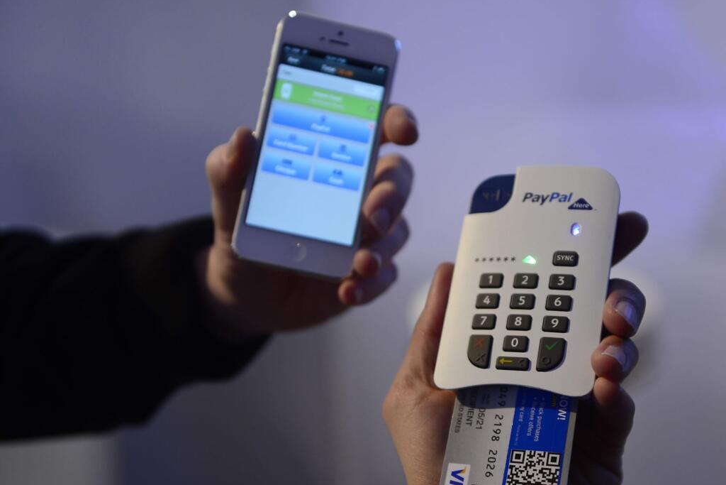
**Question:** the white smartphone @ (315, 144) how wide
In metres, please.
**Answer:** About 0.062 metres

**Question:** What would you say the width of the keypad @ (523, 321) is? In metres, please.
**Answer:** About 0.046 metres

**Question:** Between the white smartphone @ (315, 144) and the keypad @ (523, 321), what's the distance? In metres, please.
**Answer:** About 0.157 metres

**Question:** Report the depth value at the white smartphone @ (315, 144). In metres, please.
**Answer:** About 0.545 metres

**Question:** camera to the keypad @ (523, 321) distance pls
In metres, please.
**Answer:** About 0.454 metres

